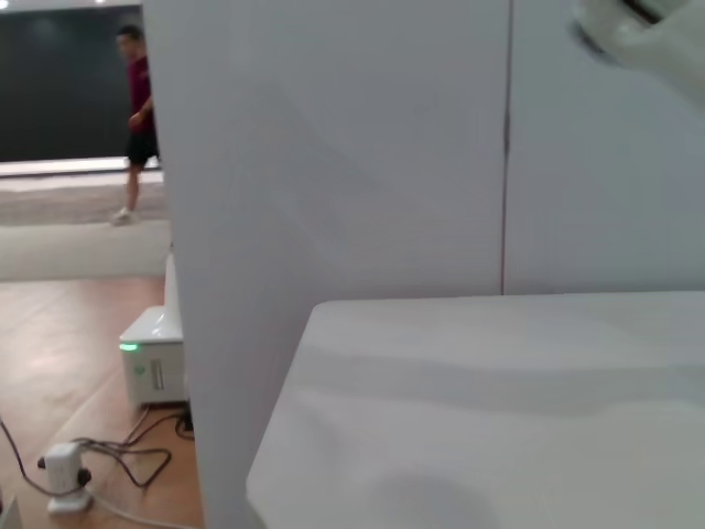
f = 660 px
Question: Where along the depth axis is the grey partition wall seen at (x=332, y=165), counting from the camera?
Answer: 74 cm

